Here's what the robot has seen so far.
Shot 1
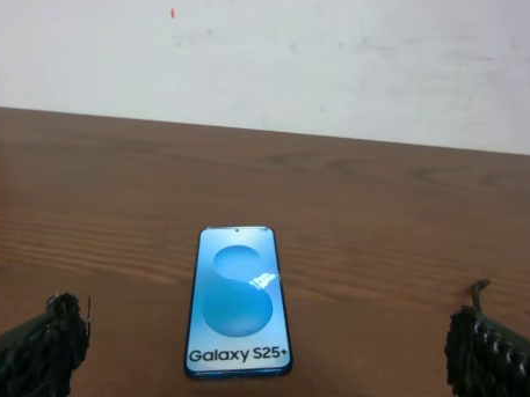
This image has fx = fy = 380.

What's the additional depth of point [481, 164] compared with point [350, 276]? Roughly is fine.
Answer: Around 21 centimetres deeper.
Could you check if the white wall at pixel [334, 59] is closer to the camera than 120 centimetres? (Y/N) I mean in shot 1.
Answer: Y
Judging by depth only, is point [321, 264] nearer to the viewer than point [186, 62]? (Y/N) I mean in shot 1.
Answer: Y
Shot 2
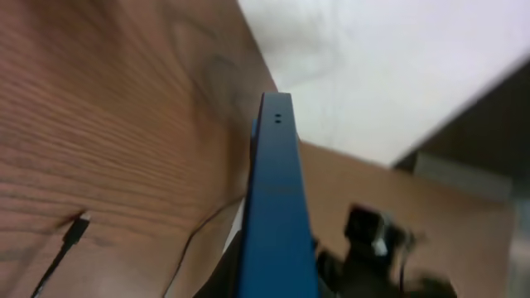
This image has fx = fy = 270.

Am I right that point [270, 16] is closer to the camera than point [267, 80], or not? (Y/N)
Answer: Y
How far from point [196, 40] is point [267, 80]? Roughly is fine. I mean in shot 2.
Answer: They're about 28 centimetres apart.
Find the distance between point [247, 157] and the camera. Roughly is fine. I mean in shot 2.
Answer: It's 62 centimetres away.
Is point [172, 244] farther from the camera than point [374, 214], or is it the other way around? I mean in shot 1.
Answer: That's point [374, 214].
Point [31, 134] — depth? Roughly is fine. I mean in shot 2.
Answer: 19 centimetres, roughly.
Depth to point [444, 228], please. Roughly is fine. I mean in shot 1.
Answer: Close to 42 centimetres.
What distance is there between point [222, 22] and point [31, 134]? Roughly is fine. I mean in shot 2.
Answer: Roughly 26 centimetres.
